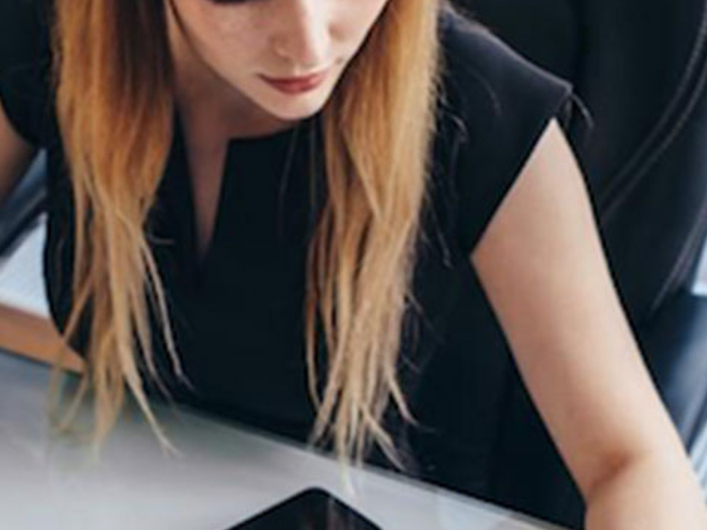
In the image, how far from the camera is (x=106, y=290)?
3.94 ft

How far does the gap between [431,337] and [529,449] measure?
0.10 metres

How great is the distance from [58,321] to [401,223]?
29 cm

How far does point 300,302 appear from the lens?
1.23 meters

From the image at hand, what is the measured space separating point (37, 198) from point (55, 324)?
14 cm

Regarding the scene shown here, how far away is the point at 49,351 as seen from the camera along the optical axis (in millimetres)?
2162

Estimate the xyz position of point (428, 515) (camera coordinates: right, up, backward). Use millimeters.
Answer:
(45, -154, -1105)

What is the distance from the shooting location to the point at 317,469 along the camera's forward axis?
3.74ft

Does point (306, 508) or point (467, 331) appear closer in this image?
point (306, 508)

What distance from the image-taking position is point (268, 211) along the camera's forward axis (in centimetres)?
121

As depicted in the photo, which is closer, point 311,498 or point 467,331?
point 311,498

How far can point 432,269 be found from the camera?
4.02ft

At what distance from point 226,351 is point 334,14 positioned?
32 centimetres

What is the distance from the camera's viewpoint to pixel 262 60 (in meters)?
1.05

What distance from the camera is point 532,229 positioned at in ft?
3.76

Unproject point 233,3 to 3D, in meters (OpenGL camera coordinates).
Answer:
(-0.07, 0.15, -1.04)

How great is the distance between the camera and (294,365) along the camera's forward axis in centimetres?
126

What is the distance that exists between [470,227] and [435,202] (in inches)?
1.2

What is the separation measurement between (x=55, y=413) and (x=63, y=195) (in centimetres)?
17

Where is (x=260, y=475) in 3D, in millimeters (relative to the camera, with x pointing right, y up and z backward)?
(-59, -133, -1132)
